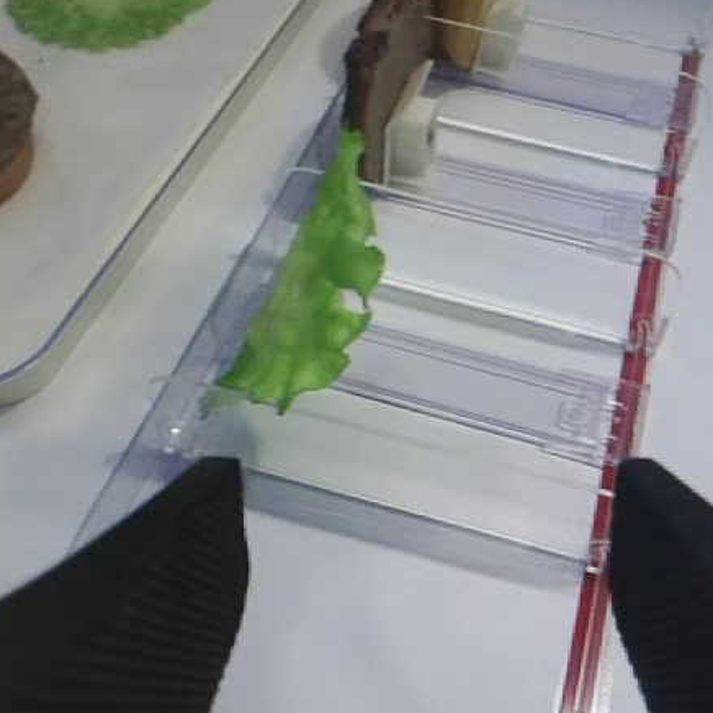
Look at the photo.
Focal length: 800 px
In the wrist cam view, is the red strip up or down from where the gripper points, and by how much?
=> It's 11.9 cm down.
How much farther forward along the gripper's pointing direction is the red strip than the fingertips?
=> Something like 13.3 cm.
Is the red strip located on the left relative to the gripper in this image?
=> No
